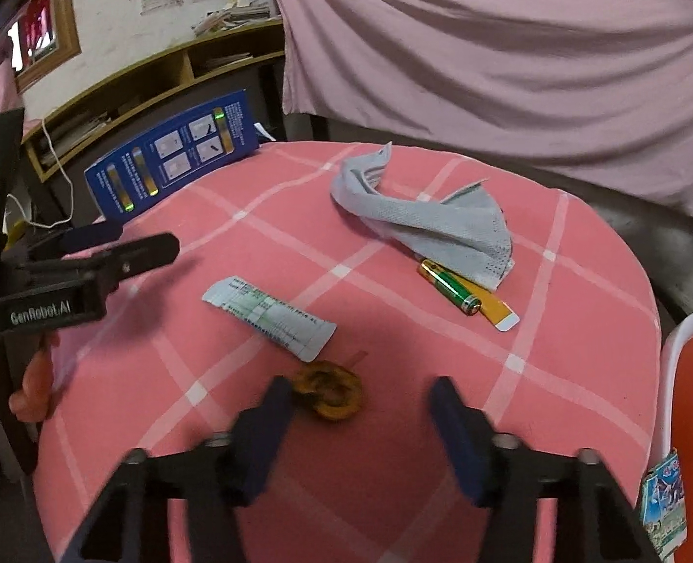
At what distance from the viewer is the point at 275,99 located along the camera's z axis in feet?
4.094

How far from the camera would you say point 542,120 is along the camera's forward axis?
635mm

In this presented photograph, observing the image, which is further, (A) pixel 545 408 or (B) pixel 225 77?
(B) pixel 225 77

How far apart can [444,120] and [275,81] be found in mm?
855

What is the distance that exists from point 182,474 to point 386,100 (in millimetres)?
1077

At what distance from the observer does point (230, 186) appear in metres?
0.257

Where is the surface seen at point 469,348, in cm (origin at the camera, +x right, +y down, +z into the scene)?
(5.6, 3.0, 12.6)

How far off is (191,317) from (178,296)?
0.076 feet

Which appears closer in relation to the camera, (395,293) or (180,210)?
(395,293)

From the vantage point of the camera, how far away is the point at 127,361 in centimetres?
13.2

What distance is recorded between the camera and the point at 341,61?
0.844m

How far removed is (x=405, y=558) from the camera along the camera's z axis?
7.0 centimetres

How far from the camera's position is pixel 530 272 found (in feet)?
0.523

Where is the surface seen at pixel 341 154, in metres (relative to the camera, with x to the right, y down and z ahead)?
(-0.006, -0.129, 0.287)

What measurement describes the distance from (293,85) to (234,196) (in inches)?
38.68

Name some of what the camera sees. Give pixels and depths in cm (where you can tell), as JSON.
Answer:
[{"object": "brown curled peel", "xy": [331, 390], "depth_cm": 11.6}, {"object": "grey cloth", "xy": [424, 218], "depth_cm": 16.0}, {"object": "small printed packet", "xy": [666, 506]}, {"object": "flat white tube", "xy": [270, 316], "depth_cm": 14.3}]

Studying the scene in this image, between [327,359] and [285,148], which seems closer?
[327,359]

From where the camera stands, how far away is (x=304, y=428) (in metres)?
0.108
